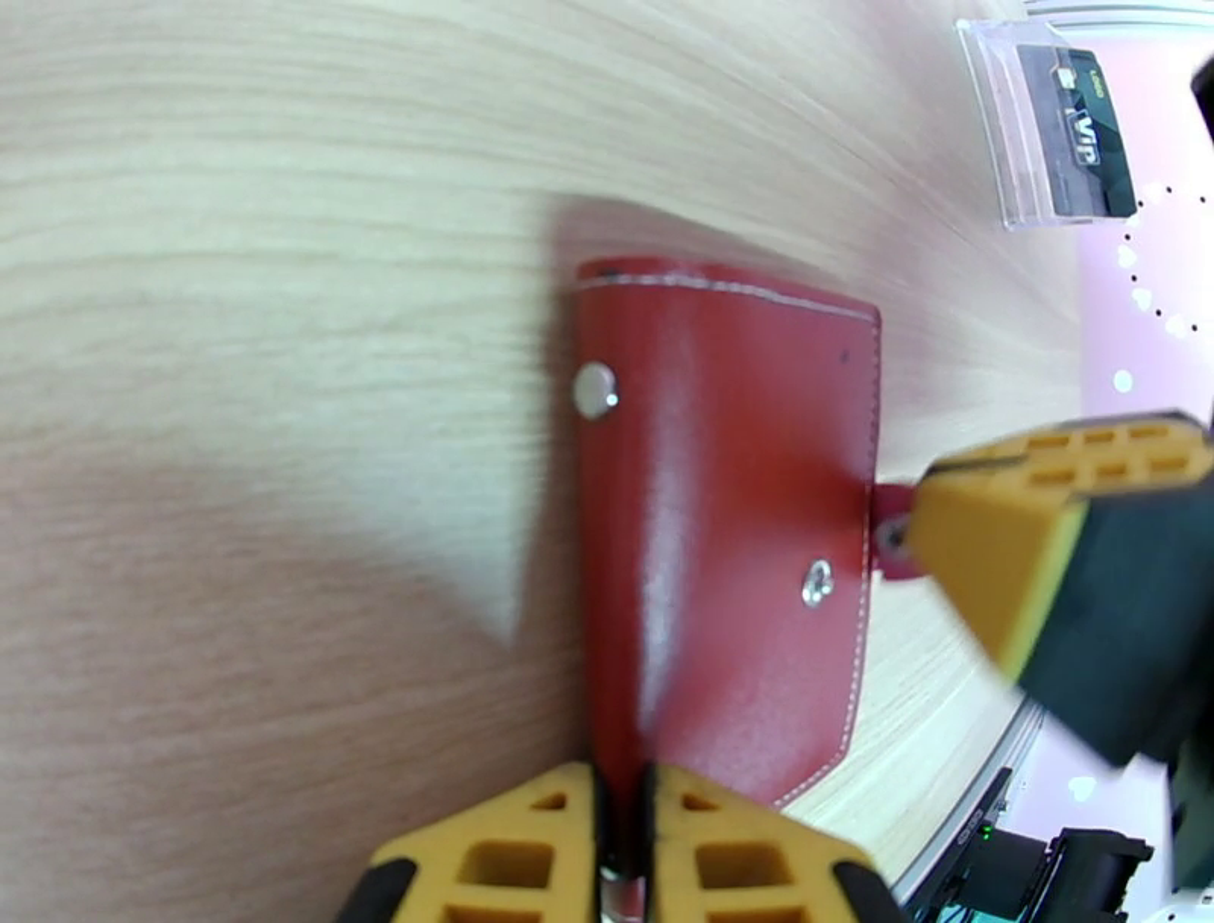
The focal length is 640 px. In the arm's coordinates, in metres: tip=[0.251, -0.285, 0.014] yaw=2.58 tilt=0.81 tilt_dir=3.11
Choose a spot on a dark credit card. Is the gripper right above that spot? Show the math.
Dark credit card: at (1069, 91)
Where the gripper would land: (597, 768)
Error right in the picture ≈ 0.258 m
Error up in the picture ≈ 0.228 m
Picture right, in the arm's axes = (cos(yaw), sin(yaw)) = (cos(2.58), sin(2.58)) = (-0.846, 0.533)
Picture up, in the arm's axes = (-sin(yaw), cos(yaw)) = (-0.533, -0.846)
Move = error right × picture right + error up × picture up = 0.258 × (-0.846, 0.533) + 0.228 × (-0.533, -0.846) = (-0.340, -0.055) m
Goal = tip + move = (0.251, -0.285) + (-0.340, -0.055) = (-0.089, -0.340) m
Length of the move = √((-0.340)² + (-0.055)²) = 0.344 m
Lined up (within 0.02 m)? 0.344 ≥ 0.02, so no
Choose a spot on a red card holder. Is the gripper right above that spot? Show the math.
Red card holder: at (727, 447)
Where the gripper would land: (597, 768)
Error right in the picture ≈ 0.013 m
Error up in the picture ≈ 0.052 m
Picture right, in the arm's axes = (cos(yaw), sin(yaw)) = (cos(2.58), sin(2.58)) = (-0.846, 0.533)
Picture up, in the arm's axes = (-sin(yaw), cos(yaw)) = (-0.533, -0.846)
Move = error right × picture right + error up × picture up = 0.013 × (-0.846, 0.533) + 0.052 × (-0.533, -0.846) = (-0.039, -0.037) m
Goal = tip + move = (0.251, -0.285) + (-0.039, -0.037) = (0.212, -0.322) m
Length of the move = √((-0.039)² + (-0.037)²) = 0.054 m
Lined up (within 0.02 m)? 0.054 ≥ 0.02, so no
